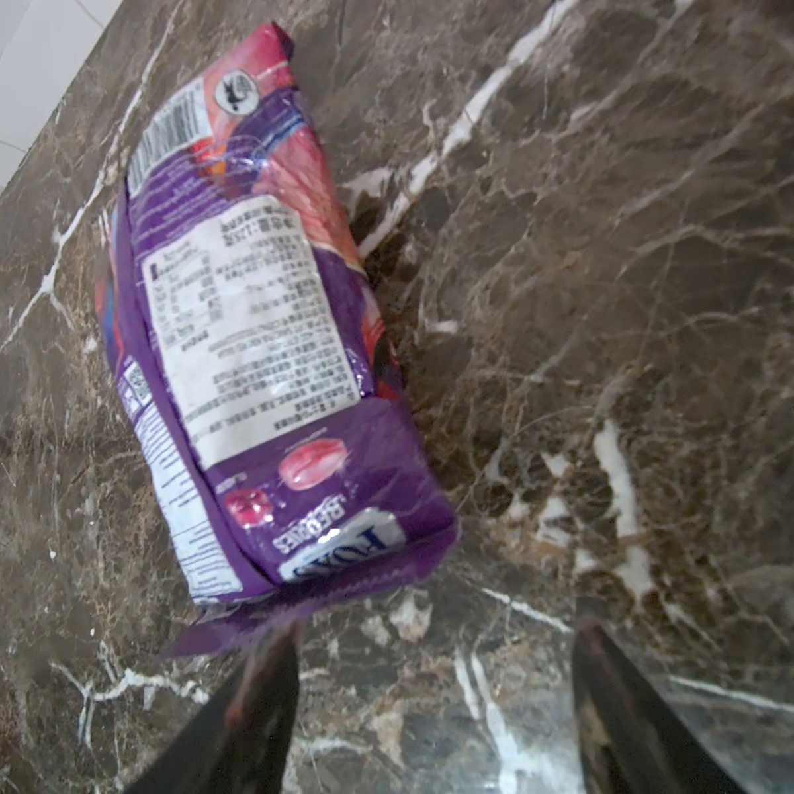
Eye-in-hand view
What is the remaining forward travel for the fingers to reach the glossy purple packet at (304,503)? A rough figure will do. 27 millimeters
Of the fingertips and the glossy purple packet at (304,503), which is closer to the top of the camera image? the glossy purple packet at (304,503)
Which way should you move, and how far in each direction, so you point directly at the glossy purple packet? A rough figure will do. 31 millimeters to the left and 14 millimeters up
